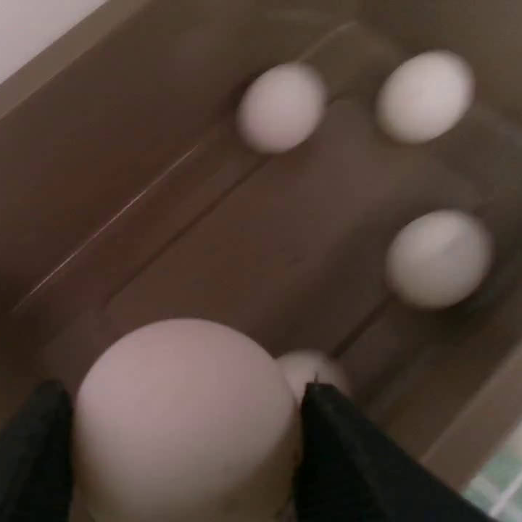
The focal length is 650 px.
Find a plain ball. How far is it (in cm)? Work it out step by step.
Position in the image: (280, 114)
Edge pixels: (244, 140), (320, 77)
Size in pixels = sqrt((320 - 244)**2 + (140 - 77)**2) = 99 px
True size ~ 5.4 cm
Distance = focal length * true size / size in pixels = 650 * 5.4 / 99 = 35.5 cm
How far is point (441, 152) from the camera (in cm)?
32.6
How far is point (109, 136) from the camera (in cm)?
29.5
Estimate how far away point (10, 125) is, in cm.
26.0
